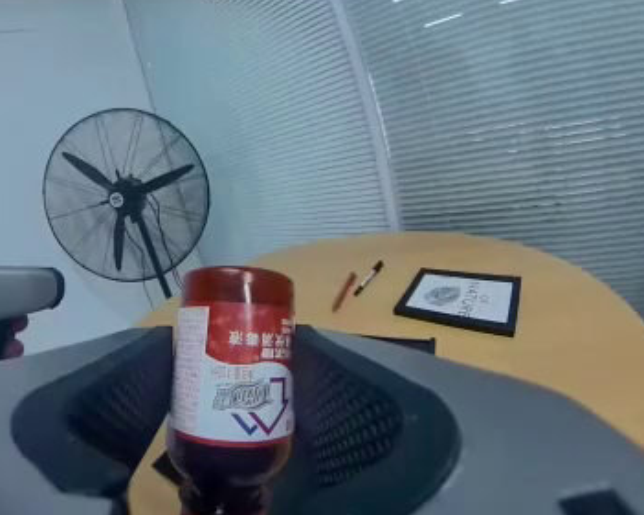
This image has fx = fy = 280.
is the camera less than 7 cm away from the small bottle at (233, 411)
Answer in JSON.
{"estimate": false}
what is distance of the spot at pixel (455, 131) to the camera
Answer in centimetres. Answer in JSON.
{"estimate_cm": 73.3}
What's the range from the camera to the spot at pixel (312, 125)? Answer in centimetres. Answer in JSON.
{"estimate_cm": 88.6}
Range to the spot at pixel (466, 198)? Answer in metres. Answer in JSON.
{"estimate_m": 0.815}
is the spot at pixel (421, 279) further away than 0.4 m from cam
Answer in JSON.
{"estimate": true}
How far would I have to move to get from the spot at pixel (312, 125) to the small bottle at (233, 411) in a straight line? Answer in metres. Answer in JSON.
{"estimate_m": 0.933}
